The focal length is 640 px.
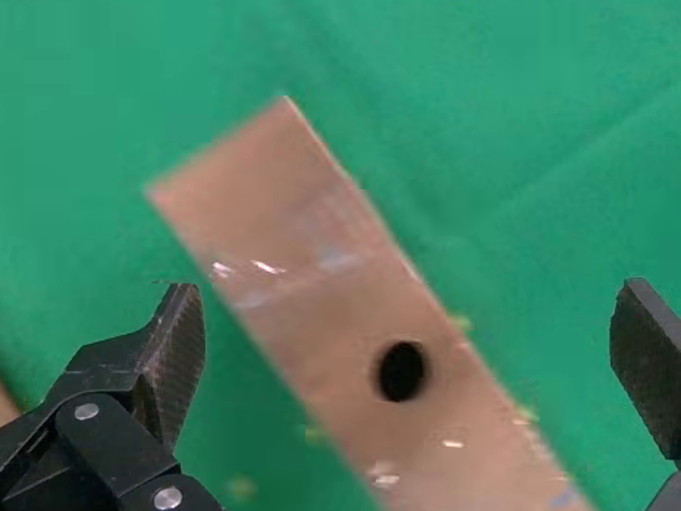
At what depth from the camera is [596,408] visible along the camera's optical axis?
455 millimetres

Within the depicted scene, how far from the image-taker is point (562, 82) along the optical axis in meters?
0.445

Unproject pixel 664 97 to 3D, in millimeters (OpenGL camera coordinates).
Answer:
(235, 115, -454)

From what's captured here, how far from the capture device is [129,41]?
407 millimetres

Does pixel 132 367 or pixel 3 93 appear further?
pixel 3 93

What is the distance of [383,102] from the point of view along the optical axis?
0.431 meters

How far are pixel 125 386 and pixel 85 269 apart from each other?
316mm

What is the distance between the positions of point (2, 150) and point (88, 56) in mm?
78

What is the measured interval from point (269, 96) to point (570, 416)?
308 millimetres

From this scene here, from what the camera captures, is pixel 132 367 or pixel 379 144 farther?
pixel 379 144

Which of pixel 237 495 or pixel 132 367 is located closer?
pixel 132 367

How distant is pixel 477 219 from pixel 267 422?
0.198m

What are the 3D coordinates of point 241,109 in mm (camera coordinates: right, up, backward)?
(-64, 94, -417)

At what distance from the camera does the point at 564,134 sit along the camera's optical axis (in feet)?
1.463

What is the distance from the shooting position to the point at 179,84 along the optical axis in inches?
16.24

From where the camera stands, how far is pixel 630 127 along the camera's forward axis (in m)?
0.451

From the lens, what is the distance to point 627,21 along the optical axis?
17.74 inches
